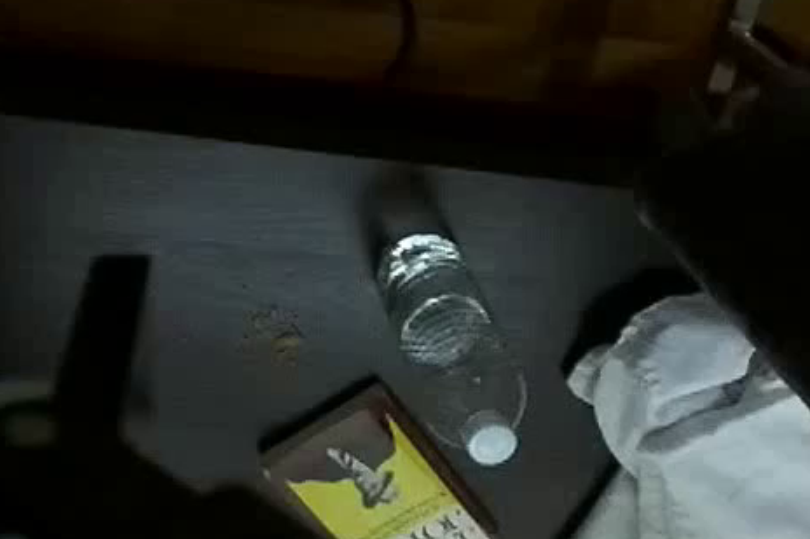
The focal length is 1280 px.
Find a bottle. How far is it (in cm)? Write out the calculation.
Pixel: (447, 334)
Endpoints: (409, 364), (500, 334)
Size in the image = √((500 - 409)² + (364 - 334)²) = 96 px
Physical size ≈ 5.9 cm
Distance from the camera = focal length · physical size / size in the image = 1280 · 5.9 / 96 = 78.7 cm
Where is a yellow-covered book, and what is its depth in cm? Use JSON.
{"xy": [362, 477], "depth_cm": 92.8}
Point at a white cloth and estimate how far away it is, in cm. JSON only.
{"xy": [735, 499], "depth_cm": 89.3}
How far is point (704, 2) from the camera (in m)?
1.29
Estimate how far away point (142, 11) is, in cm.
124.6
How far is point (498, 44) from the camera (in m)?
1.30
